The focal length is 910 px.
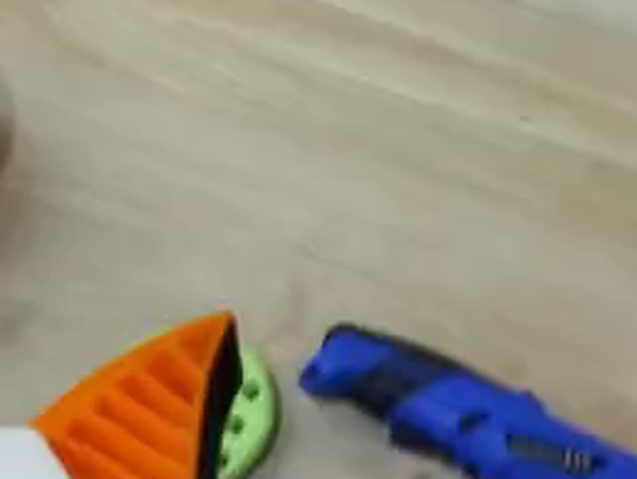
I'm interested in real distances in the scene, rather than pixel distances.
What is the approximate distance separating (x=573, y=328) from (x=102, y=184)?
11.13 inches

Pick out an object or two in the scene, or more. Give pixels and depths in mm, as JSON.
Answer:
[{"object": "blue screwdriver", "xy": [504, 435], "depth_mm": 429}]

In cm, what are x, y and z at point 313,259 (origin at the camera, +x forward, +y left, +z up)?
(52.0, 0.2, -1.1)

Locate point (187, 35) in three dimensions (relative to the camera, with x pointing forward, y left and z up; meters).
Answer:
(0.585, 0.079, 0.126)

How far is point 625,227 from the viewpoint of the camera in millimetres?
508

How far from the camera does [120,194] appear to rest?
21.50 inches

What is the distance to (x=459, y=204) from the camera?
52.4 centimetres

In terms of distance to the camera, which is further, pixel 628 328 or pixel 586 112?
pixel 586 112

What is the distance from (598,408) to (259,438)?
18.0 cm

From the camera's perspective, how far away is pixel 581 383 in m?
0.48

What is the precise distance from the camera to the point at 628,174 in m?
0.52

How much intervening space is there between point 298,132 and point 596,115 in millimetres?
180

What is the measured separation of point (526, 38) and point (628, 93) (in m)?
0.07

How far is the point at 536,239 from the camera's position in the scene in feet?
1.68

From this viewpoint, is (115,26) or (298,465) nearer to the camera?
(298,465)

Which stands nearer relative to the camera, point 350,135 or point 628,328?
point 628,328

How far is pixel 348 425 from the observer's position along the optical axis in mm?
481

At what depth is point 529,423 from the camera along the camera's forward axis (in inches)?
16.95
